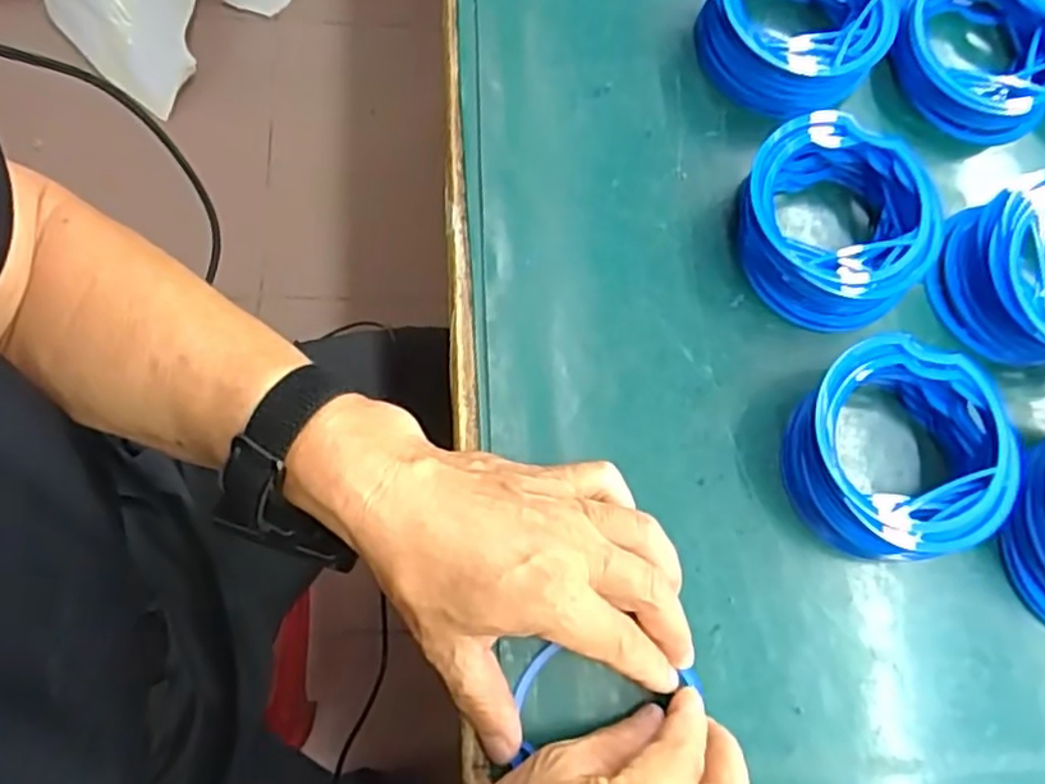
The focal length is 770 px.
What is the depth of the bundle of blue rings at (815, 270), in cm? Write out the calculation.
Opposite edges: (831, 110), (831, 332)
Physical size ≈ 11.6 cm
Size in pixels = 332 - 110 = 222 px
Depth = focal length × physical size / size in pixels = 770 × 11.6 / 222 = 40.2 cm
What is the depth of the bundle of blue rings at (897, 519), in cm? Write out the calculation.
Opposite edges: (780, 447), (1019, 447)
Physical size ≈ 11.6 cm
Size in pixels = 1019 - 780 = 239 px
Depth = focal length × physical size / size in pixels = 770 × 11.6 / 239 = 37.4 cm
